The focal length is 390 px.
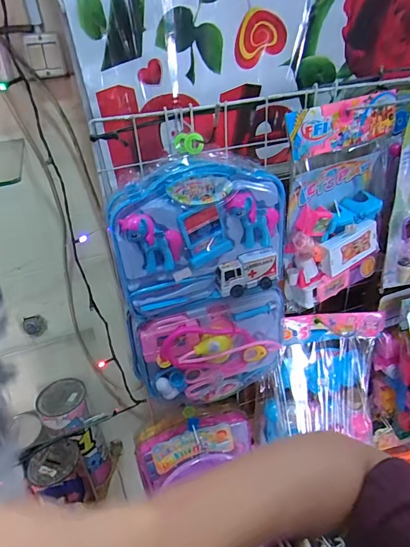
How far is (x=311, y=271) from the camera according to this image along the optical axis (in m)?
0.56

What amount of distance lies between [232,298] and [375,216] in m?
0.25

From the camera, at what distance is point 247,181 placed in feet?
1.50

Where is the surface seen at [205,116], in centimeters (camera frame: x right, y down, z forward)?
(0.0, -22.2, 55.4)

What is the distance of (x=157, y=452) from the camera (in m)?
0.66

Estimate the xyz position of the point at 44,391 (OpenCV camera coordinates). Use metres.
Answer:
(-0.353, 0.259, 0.860)

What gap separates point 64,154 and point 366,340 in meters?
0.62

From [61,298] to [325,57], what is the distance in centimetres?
63.3

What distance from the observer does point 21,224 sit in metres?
0.72

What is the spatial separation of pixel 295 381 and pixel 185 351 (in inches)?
11.71

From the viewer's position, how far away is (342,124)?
49.1 cm

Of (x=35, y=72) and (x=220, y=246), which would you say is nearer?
(x=220, y=246)

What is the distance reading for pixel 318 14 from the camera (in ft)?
1.75

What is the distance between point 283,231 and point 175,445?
0.41 metres

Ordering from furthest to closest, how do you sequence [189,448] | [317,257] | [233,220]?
1. [189,448]
2. [317,257]
3. [233,220]

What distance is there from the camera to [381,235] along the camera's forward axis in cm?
58.8

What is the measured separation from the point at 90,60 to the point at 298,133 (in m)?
0.26

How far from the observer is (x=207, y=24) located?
0.50m

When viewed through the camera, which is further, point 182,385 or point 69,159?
point 69,159

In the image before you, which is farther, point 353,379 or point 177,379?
point 353,379

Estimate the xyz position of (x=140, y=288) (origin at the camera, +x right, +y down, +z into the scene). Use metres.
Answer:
(-0.080, 0.019, 0.486)

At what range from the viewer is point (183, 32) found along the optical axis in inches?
19.34

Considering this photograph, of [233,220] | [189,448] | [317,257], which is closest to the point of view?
[233,220]
